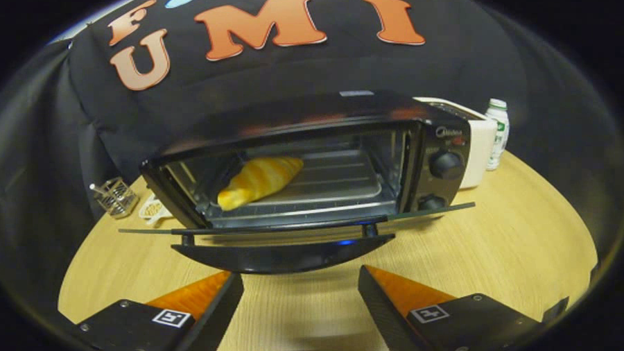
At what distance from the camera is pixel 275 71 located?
0.62 meters

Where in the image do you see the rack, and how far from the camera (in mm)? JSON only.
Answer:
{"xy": [335, 185], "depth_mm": 355}

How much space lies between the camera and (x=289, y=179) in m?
0.36

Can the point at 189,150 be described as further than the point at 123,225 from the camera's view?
No

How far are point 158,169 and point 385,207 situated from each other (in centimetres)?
34.7

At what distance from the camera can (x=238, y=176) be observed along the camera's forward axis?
0.33m

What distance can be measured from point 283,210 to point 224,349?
243 mm

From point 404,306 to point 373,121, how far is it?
0.601 ft

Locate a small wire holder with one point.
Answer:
[115, 198]

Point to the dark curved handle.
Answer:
[283, 258]

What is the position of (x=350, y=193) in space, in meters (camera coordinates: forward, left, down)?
(0.336, -0.067, 0.029)

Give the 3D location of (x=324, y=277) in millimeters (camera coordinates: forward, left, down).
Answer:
(256, -22, 145)

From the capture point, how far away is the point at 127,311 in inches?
1.49

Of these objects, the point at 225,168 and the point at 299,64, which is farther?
the point at 299,64

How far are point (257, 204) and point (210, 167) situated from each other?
0.12 m

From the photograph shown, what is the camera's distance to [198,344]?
4.8 cm

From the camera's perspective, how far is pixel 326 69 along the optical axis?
2.017 feet

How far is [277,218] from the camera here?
1.014 feet

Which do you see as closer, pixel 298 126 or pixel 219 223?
pixel 298 126

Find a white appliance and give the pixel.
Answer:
[481, 143]

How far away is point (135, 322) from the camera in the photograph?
3.5 centimetres
